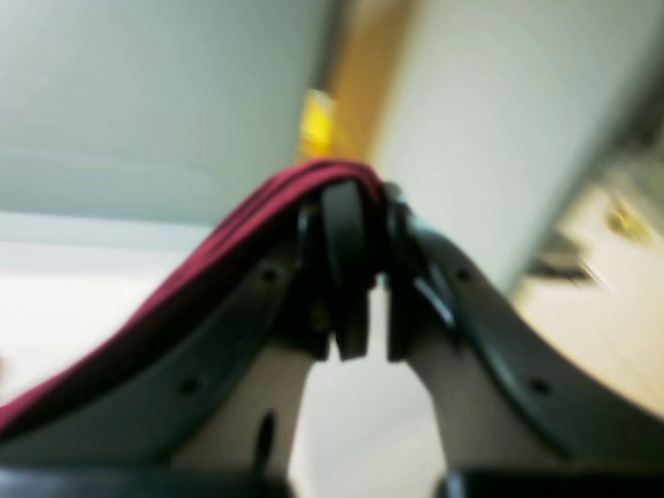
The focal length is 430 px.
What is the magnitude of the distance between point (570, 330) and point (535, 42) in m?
0.493

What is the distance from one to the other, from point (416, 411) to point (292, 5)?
50.0 cm

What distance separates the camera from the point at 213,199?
25.81 inches

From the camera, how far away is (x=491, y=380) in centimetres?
5.9

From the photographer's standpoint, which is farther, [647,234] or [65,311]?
[647,234]

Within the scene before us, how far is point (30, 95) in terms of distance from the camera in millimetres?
530

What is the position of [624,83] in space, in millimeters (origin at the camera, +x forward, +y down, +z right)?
(246, -103, 182)

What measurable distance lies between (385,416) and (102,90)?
509 millimetres

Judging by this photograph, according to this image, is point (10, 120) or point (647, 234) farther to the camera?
point (647, 234)

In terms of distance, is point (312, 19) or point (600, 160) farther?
point (312, 19)

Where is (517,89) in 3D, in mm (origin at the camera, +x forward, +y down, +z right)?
(318, -124, 145)

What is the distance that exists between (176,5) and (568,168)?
46.3 cm

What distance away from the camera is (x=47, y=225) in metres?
0.608

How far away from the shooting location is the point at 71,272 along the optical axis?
551mm

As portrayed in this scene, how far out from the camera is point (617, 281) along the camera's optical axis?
78.9 centimetres

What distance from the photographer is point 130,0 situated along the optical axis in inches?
19.25

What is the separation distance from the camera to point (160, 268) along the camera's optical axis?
58.4 centimetres

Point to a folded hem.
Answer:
[236, 231]
